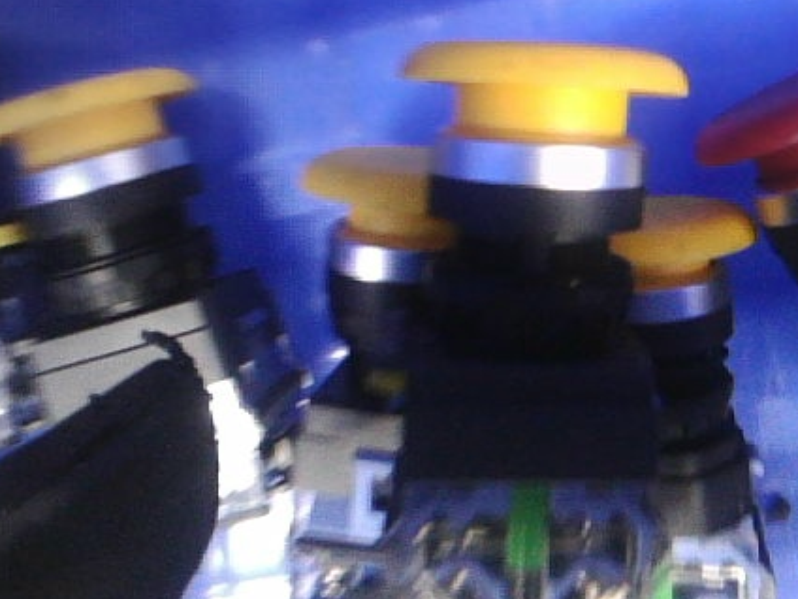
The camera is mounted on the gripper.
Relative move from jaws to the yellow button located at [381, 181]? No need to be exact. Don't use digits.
left by two centimetres, then up by three centimetres, then forward by three centimetres
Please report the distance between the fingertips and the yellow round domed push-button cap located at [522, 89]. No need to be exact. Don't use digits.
five centimetres
